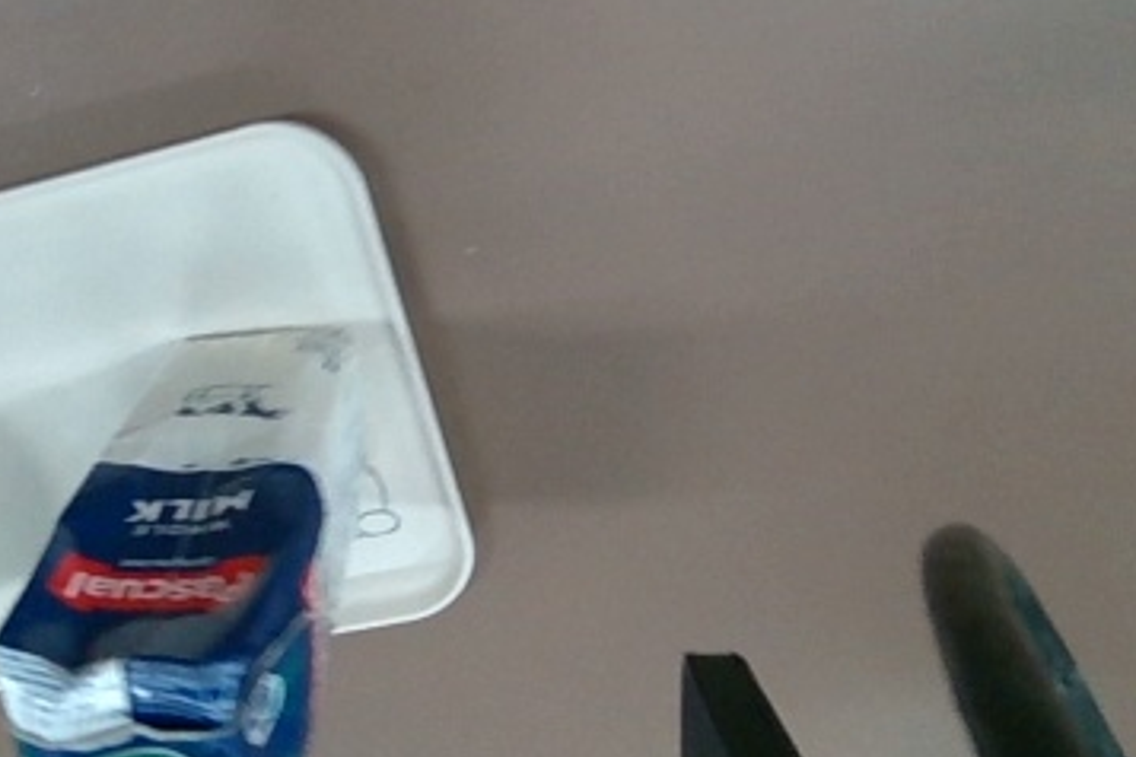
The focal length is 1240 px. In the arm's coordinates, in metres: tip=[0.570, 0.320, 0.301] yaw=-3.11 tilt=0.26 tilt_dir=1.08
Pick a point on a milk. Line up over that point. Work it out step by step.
Milk: at (173, 621)
Going straight down, the gripper lands at: (472, 108)
Offset right in the picture ≈ -0.061 m
Offset up in the picture ≈ -0.086 m
Picture right, in the arm's axes = (cos(yaw), sin(yaw)) = (cos(-3.11), sin(-3.11)) = (-1.000, -0.032)
Picture up, in the arm's axes = (-sin(yaw), cos(yaw)) = (0.032, -1.000)
Move = offset right × picture right + offset up × picture up = -0.061 × (-1.000, -0.032) + (-0.086) × (0.032, -1.000) = (0.058, 0.088) m
Target = tip + move = (0.570, 0.320) + (0.058, 0.088) = (0.628, 0.408) m
Length of the move = √(0.058² + 0.088²) = 0.105 m
Lined up before moving (within 0.02 m)? 0.105 ≥ 0.02, so no
